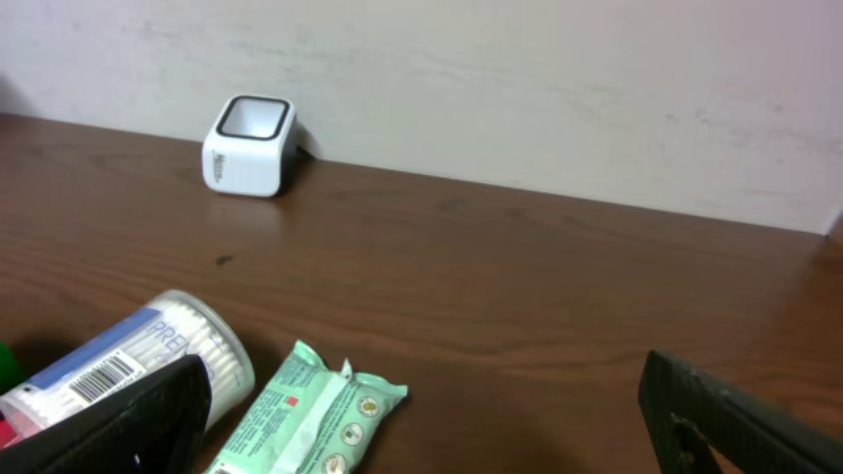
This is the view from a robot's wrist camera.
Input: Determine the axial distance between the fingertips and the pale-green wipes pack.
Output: About 0.107 m
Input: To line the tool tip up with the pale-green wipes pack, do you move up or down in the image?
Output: Down
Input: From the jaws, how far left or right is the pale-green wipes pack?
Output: Left: 0.056 m
